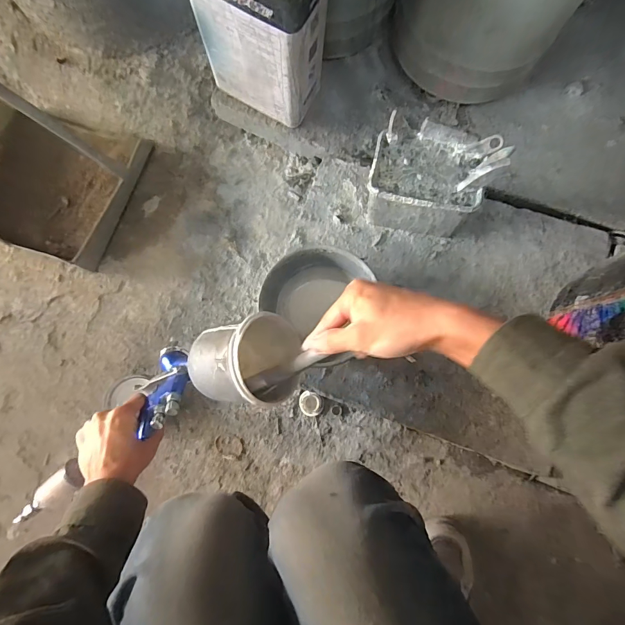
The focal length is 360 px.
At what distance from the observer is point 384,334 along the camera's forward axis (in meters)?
0.283

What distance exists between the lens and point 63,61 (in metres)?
0.689

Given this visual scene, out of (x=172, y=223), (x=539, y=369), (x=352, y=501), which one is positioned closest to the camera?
(x=539, y=369)

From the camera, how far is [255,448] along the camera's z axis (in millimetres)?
623

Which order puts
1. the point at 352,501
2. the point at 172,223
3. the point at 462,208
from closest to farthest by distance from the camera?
the point at 352,501 < the point at 462,208 < the point at 172,223

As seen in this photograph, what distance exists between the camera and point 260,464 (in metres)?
0.618

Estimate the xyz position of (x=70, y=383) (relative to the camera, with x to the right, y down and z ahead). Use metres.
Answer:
(-0.435, 0.129, 0.645)

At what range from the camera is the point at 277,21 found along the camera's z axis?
432 millimetres

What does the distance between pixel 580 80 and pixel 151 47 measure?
30.01 inches

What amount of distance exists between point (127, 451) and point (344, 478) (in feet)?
0.878

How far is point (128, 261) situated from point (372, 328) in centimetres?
56.8

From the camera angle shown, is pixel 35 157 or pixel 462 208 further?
pixel 35 157

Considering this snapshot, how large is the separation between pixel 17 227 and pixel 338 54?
0.682m

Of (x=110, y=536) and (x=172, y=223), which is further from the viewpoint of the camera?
(x=172, y=223)

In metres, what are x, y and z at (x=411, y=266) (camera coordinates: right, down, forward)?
(0.159, -0.074, 0.578)

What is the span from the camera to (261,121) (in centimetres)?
64.5

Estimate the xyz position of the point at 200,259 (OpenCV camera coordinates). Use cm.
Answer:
(-20.9, -9.8, 67.4)

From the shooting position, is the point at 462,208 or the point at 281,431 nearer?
the point at 462,208

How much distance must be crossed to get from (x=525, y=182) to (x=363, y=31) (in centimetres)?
37.1

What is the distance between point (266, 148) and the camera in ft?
2.329

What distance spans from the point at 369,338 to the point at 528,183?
0.501 meters

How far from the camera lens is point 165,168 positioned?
69.6 centimetres

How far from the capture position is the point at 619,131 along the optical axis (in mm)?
593
